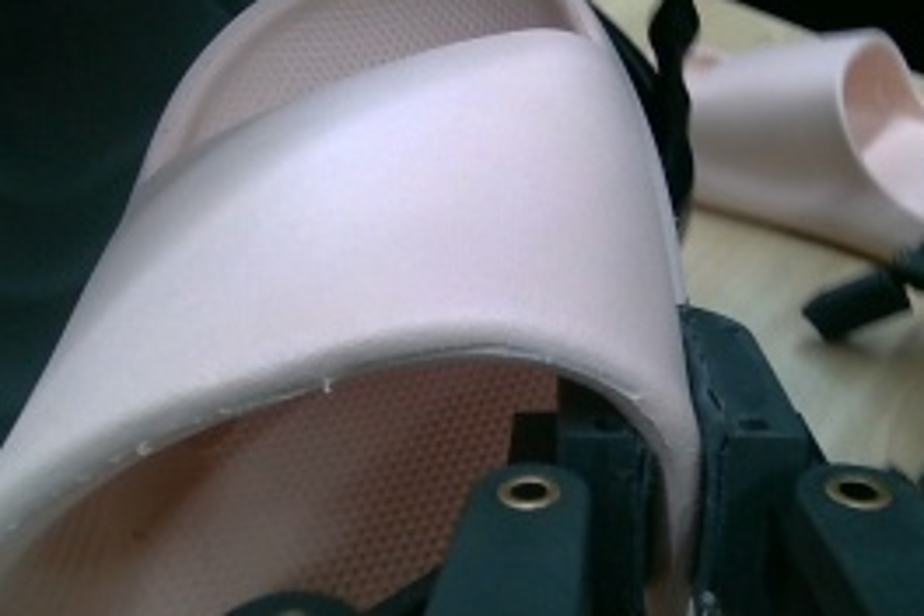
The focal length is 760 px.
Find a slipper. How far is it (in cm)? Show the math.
Pixel: (813, 127)
Opposite edges: (784, 228), (844, 34)
Span in the image = √((844 − 784)² + (228 − 34)²) = 203 px
Real span ≈ 9.2 cm
Distance = focal length × real span / span in the image = 760 × 9.2 / 203 = 34.4 cm
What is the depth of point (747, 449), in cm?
7.7
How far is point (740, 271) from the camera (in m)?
0.367
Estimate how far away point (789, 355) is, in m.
0.335
